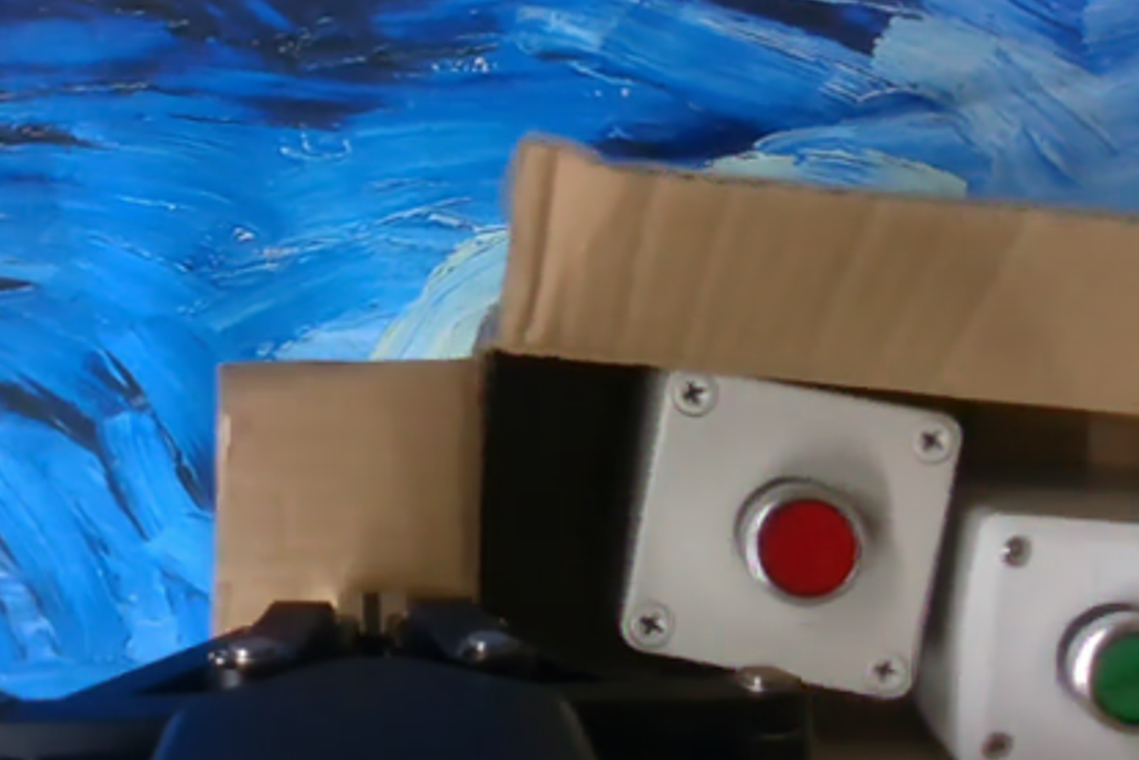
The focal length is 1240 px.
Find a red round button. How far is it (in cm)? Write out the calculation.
Location: (808, 541)
Edge pixels: (758, 561), (857, 536)
Span in the image = √((857 - 758)² + (561 - 536)²) = 102 px
True span ≈ 2.4 cm
Depth = focal length · true span / span in the image = 1240 · 2.4 / 102 = 29.2 cm
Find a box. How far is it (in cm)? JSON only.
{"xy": [1058, 322], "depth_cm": 23.6}
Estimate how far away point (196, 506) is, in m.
0.41
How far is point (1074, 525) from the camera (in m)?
0.31
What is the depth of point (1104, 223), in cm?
21.9
